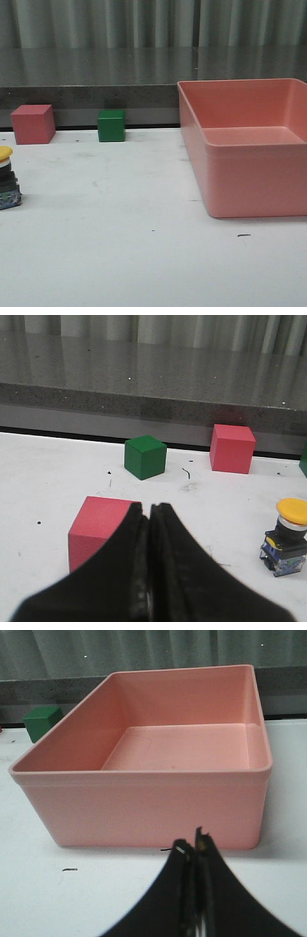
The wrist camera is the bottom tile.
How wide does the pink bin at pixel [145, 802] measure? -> 9.4 inches.
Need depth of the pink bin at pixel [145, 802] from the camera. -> 11.5 inches.
